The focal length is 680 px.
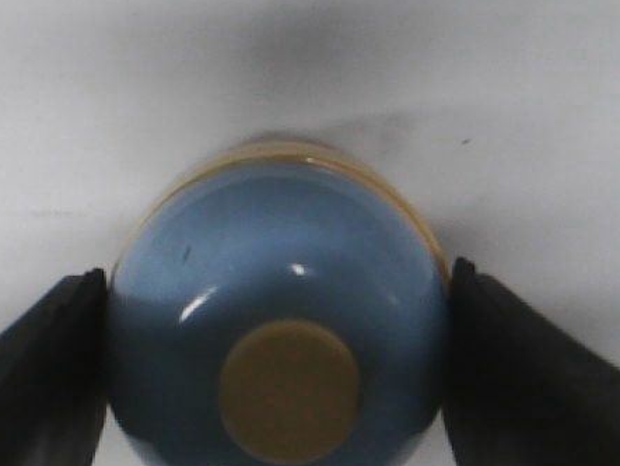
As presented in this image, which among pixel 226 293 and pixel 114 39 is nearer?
pixel 226 293

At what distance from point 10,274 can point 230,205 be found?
82 millimetres

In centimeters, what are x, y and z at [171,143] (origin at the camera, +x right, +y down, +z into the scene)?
(-3.2, -2.1, 15.7)

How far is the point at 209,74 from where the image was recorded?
155mm

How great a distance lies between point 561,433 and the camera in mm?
84

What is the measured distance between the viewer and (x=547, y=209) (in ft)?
0.545

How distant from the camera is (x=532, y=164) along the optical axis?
164mm

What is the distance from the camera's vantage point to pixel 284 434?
0.326 feet

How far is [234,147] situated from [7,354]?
0.265 feet

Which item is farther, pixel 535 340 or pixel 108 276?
pixel 108 276

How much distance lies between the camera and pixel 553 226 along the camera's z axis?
167 mm

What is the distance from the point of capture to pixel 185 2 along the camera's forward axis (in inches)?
5.97

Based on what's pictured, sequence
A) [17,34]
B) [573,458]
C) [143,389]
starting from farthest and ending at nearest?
[17,34] → [143,389] → [573,458]

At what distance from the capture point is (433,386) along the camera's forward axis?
0.109m

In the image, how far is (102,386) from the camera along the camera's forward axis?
0.112 metres

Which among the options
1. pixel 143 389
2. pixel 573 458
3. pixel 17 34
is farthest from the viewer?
pixel 17 34

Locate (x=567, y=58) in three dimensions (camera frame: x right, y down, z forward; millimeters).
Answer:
(60, -41, 161)

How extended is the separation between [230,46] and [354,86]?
30 mm

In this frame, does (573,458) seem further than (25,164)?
No

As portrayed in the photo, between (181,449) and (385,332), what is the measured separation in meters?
0.034

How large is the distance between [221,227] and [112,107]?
0.069 metres

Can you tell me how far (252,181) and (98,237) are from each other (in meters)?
0.068

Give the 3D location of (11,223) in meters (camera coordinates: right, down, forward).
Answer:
(-0.069, -0.002, 0.156)
